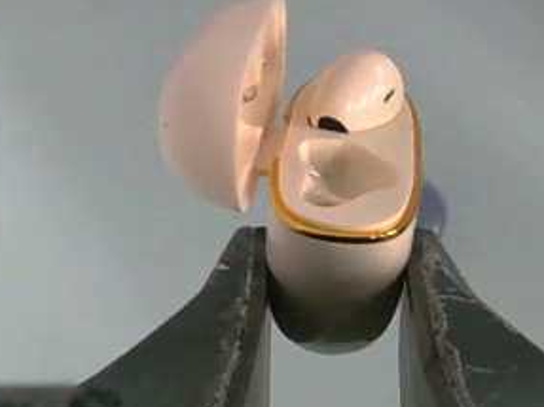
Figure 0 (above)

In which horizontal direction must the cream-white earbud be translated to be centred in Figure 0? left
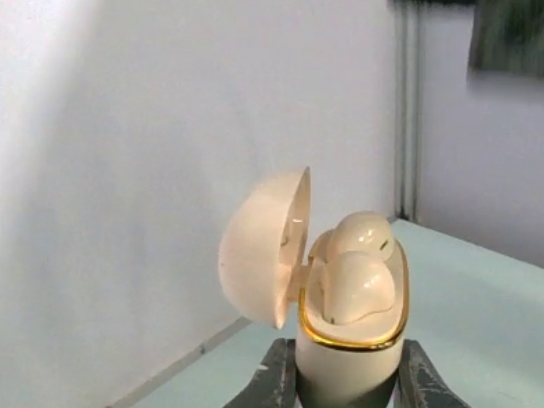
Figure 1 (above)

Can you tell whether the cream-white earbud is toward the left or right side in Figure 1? right
